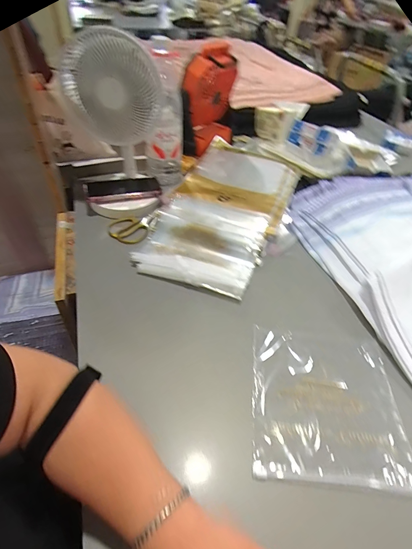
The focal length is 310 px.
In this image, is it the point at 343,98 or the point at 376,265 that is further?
the point at 343,98

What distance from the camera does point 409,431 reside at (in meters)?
0.486

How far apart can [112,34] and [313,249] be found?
1.861ft

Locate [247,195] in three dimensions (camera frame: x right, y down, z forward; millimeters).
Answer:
(103, -194, 770)

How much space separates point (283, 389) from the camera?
442mm

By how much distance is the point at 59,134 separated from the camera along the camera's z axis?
0.690m

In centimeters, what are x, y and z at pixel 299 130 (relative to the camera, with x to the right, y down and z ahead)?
(27.8, -43.1, 93.4)

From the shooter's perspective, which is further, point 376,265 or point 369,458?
point 376,265

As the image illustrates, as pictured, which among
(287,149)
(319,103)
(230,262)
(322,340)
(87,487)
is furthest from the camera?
(319,103)

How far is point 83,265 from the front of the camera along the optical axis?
0.619 metres

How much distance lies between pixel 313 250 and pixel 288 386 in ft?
1.012

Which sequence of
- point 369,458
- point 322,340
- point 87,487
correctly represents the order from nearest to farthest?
point 87,487 → point 369,458 → point 322,340

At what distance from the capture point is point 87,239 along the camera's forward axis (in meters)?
0.665

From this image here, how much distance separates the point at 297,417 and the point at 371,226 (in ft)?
1.347

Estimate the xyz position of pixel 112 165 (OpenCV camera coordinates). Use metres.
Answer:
(-0.261, -0.302, 0.867)

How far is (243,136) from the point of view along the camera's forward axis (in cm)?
104.3

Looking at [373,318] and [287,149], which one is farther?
[287,149]

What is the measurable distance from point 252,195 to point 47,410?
2.087 ft

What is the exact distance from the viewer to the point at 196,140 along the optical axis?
88.8 cm

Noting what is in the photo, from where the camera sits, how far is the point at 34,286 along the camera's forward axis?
0.790 meters

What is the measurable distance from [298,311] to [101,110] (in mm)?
552

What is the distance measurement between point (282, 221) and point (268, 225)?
0.044 m

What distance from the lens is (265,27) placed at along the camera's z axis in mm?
1860
